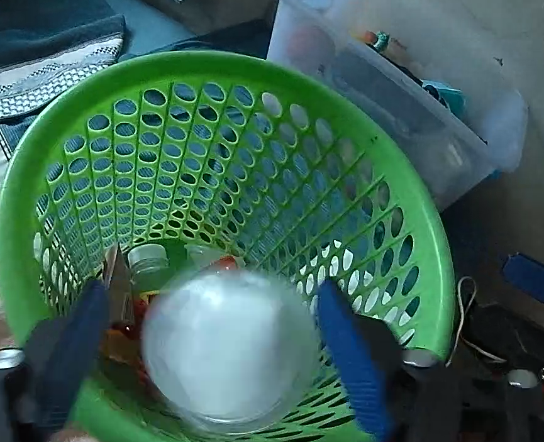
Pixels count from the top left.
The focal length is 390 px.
Give me the range from the camera to point (487, 180).

About 75.4 cm.

Would you say point (458, 305) or point (468, 230) is farther from the camera?

Point (468, 230).

Is the gap between the camera and point (482, 14) smaller than 100 cm?

Yes.

What's the depth of point (321, 383) in this frame?

About 26.4 cm.

